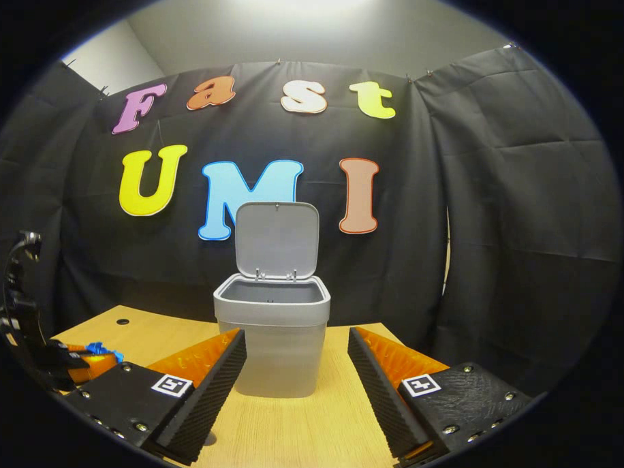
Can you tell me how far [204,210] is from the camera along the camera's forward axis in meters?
0.651

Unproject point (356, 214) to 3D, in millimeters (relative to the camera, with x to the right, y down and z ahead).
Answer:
(156, -78, 739)

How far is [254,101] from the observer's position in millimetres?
674

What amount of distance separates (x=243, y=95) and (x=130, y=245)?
0.809 m

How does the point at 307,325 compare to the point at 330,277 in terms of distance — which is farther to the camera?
the point at 330,277

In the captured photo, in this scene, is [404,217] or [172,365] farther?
[404,217]

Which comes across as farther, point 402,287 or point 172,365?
point 402,287

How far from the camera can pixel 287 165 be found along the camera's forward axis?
0.674 m

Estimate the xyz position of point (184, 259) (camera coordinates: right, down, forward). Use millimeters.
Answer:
(-442, 98, 651)

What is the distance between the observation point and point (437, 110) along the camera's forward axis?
2.187 ft

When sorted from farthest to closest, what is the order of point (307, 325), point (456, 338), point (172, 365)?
point (456, 338)
point (307, 325)
point (172, 365)

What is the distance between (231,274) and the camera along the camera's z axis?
0.675 metres

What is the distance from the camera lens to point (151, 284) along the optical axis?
63.7 centimetres

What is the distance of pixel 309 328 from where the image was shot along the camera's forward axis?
0.986 ft

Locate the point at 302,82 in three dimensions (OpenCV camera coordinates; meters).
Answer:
(-0.025, -0.737, 0.707)

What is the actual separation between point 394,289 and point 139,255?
1.001 metres

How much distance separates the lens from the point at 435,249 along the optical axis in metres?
0.708

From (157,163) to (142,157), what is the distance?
87mm

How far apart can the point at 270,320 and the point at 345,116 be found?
815 mm

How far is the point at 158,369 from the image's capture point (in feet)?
0.216

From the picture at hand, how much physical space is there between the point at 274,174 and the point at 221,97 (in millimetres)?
477

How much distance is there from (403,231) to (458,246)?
22.7cm

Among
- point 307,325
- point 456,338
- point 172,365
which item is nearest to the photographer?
point 172,365
